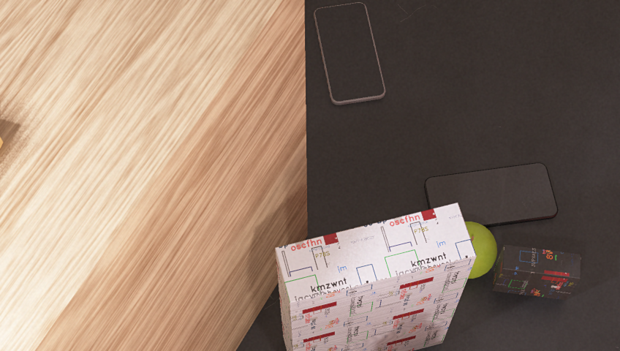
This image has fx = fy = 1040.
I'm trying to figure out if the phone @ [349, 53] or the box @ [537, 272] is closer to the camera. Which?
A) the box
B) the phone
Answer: A)
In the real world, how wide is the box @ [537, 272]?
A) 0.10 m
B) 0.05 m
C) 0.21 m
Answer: A)
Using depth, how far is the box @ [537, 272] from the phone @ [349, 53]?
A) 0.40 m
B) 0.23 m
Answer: A)
